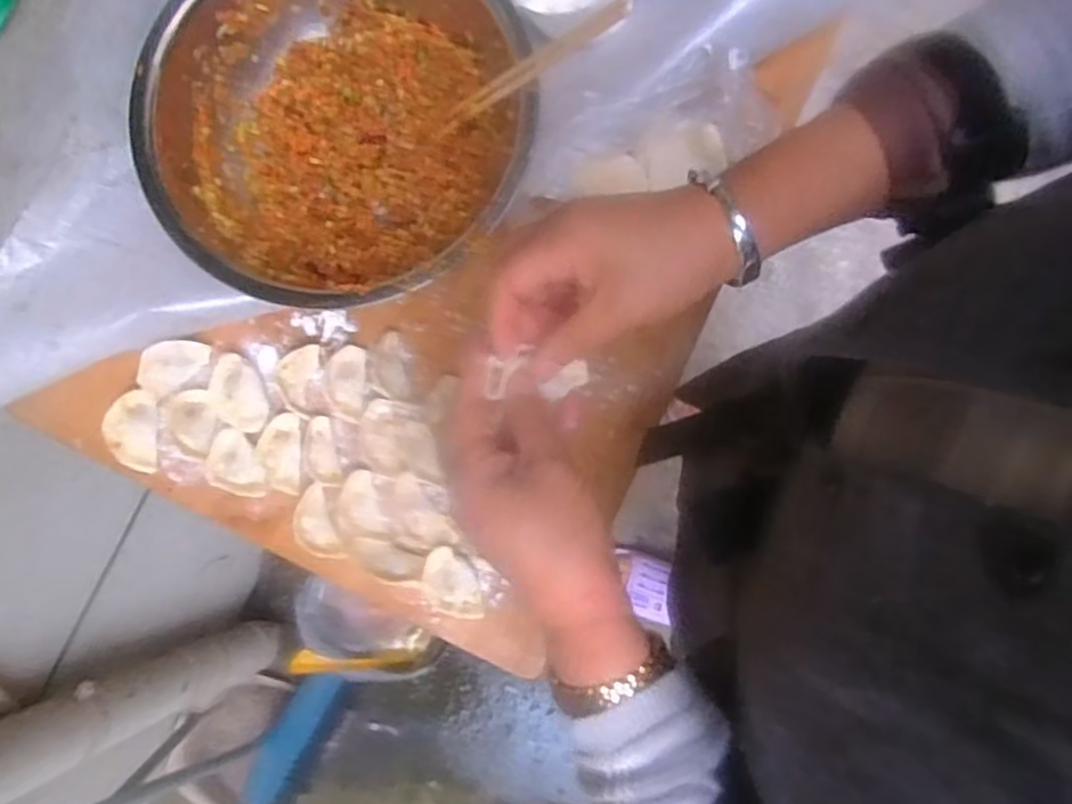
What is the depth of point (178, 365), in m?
0.588
